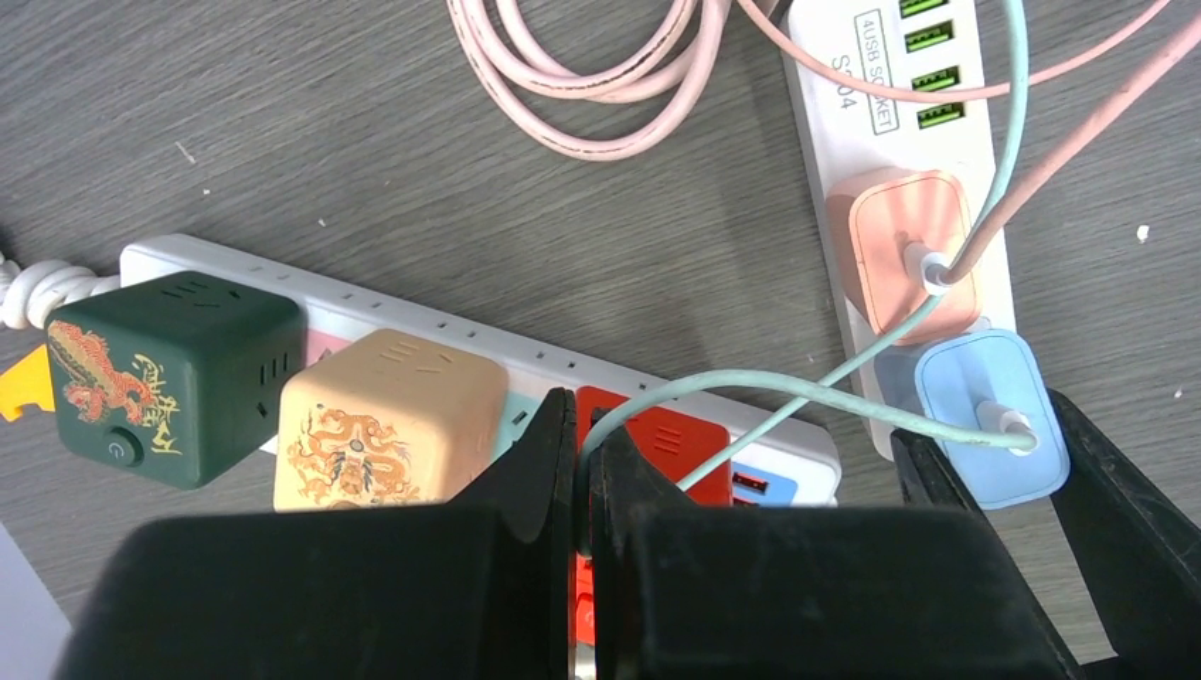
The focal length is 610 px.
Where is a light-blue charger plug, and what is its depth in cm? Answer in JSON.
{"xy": [965, 381], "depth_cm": 14.6}
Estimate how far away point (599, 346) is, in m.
0.254
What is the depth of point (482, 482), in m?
0.092
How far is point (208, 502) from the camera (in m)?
0.325
